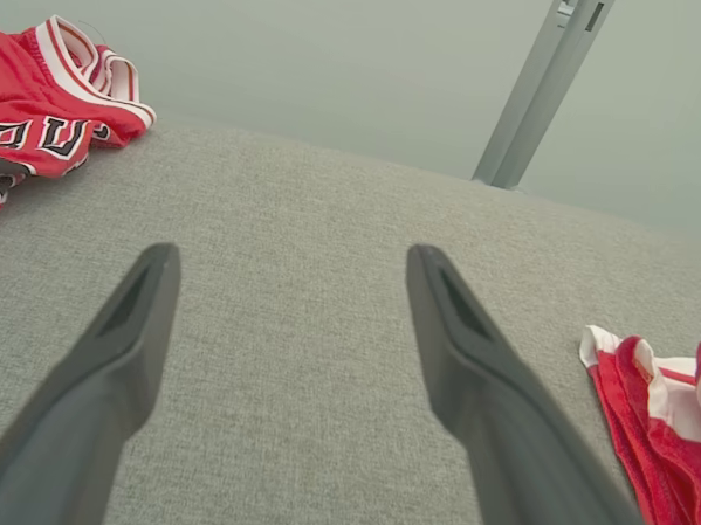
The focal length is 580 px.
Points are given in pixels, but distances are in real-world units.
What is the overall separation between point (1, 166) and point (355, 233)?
20.2cm

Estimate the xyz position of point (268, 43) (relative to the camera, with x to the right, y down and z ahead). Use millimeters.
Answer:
(-103, -278, 704)

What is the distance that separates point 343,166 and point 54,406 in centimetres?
39.8

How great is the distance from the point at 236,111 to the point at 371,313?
0.53m

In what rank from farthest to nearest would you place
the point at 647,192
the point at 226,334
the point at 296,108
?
1. the point at 647,192
2. the point at 296,108
3. the point at 226,334

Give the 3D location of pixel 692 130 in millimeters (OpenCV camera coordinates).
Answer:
(459, -181, 821)

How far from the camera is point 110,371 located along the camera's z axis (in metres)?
0.07

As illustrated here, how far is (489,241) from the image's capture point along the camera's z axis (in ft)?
1.32

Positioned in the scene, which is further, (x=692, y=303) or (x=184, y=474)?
(x=692, y=303)

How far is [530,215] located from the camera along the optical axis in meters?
0.47

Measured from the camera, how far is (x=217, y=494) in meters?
0.20

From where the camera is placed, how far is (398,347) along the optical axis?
0.29m

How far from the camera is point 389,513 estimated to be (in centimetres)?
22.1

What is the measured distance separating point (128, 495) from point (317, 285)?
5.68 inches

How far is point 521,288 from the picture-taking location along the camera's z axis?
0.36 m

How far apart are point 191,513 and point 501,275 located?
24.0 cm

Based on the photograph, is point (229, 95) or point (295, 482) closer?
point (295, 482)

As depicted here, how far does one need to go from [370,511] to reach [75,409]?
173mm

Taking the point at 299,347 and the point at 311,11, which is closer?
the point at 299,347

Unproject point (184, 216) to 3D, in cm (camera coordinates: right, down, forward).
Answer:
(-9.6, -2.6, 32.1)

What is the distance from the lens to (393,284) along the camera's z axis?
1.072 feet

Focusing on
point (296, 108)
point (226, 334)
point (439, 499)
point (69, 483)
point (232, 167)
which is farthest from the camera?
point (296, 108)

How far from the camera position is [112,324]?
82mm
